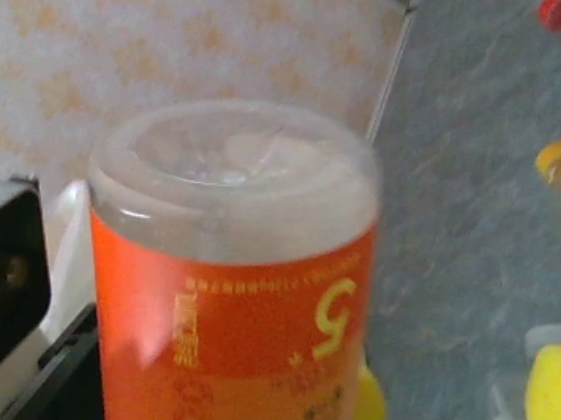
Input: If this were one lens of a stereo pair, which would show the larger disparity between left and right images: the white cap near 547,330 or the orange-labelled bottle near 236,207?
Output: The orange-labelled bottle.
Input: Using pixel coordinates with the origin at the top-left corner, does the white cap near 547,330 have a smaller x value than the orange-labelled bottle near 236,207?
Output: No.
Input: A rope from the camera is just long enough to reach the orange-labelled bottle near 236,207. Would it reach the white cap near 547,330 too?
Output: No.
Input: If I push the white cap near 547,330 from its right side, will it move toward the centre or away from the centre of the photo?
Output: Toward the centre.
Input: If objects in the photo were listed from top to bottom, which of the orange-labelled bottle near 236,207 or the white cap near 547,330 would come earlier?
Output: The orange-labelled bottle.
